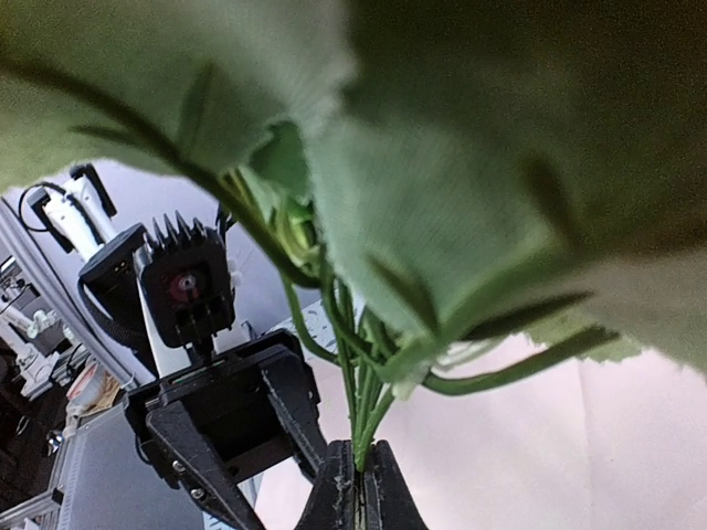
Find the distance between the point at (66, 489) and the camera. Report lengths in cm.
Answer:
approximately 49.9 centimeters
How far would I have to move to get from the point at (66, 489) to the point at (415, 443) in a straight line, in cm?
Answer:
approximately 69.8 centimeters
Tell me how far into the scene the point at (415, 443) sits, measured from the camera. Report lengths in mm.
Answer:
approximately 384 millimeters
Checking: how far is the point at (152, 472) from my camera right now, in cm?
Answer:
approximately 48.2 centimeters
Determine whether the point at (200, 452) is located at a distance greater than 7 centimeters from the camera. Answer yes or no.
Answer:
yes
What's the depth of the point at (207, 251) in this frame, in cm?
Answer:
approximately 13.8 centimeters
